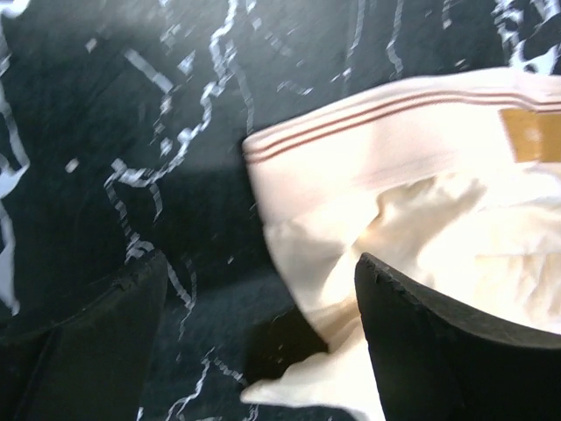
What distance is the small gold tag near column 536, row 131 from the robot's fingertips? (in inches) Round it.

The fingertips are 6 inches from the small gold tag near column 536, row 131.

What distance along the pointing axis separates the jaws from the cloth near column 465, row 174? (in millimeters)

Roughly 32 millimeters.

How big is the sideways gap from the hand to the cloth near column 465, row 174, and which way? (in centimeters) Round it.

It comes to 9 centimeters right.

